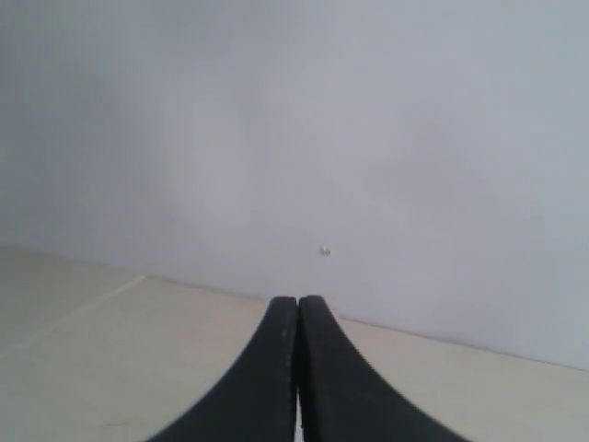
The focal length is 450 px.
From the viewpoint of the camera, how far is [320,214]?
0.730m

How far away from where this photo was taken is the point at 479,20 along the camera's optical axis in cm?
52.2

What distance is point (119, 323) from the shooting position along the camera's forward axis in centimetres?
84.0

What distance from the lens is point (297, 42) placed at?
63.1 centimetres

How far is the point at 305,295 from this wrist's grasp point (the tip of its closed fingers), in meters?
0.697

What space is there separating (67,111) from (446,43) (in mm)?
716

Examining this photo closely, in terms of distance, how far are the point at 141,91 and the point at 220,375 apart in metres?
0.490

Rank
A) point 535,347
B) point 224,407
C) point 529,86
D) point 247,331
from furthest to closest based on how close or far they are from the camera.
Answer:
point 247,331 > point 535,347 > point 529,86 > point 224,407

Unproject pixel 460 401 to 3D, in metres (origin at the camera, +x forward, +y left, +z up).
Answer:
(0.590, -0.216, -0.255)

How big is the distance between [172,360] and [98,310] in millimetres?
260

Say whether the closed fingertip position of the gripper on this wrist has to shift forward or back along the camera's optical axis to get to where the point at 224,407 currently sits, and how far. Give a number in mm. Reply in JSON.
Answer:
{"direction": "back", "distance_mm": 51}

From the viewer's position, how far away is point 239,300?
2.883ft

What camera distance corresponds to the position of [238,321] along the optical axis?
2.654 ft

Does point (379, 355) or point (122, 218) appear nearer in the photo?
point (379, 355)

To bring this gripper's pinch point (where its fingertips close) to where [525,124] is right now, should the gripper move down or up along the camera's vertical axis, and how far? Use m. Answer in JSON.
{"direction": "up", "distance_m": 0.126}

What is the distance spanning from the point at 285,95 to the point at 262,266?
0.323 meters

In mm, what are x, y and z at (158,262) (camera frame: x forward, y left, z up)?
(959, 283, -127)

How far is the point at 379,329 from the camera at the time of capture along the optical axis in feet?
2.503

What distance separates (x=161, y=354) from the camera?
74.0cm

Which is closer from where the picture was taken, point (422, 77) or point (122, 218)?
point (422, 77)

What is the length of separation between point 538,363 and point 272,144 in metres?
0.500

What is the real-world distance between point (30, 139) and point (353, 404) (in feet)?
3.562

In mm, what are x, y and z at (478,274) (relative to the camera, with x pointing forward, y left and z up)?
(643, -261, -102)

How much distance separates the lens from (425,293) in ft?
2.291

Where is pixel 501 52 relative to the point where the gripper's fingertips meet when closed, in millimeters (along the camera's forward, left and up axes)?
(404, -237, 206)

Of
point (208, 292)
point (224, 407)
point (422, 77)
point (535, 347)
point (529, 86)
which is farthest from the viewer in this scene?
point (208, 292)

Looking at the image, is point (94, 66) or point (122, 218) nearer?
point (94, 66)
